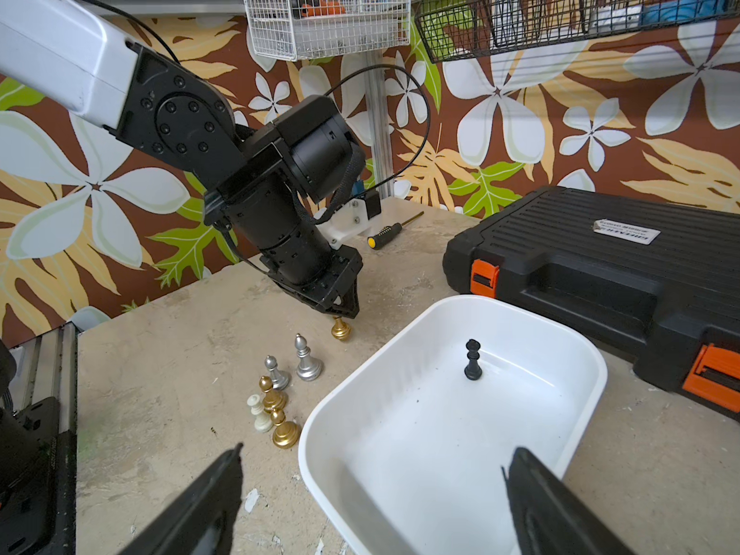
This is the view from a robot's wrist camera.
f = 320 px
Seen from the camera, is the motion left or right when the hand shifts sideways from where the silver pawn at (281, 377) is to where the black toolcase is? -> right
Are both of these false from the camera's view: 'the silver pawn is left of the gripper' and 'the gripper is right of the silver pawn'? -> no
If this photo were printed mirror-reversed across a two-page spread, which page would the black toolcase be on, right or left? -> left
